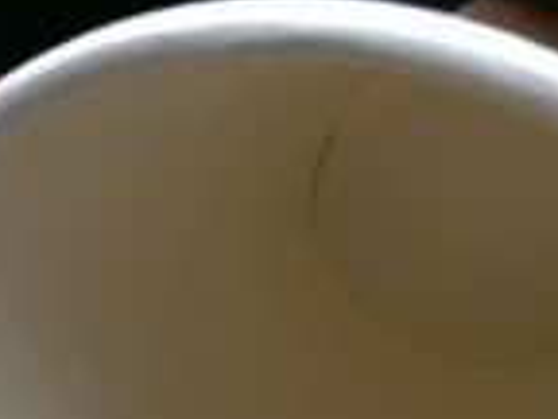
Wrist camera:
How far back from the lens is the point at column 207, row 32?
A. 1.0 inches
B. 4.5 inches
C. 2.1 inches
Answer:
C
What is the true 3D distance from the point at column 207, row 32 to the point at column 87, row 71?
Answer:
0.4 inches
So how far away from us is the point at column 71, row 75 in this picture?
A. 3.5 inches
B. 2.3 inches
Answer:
B
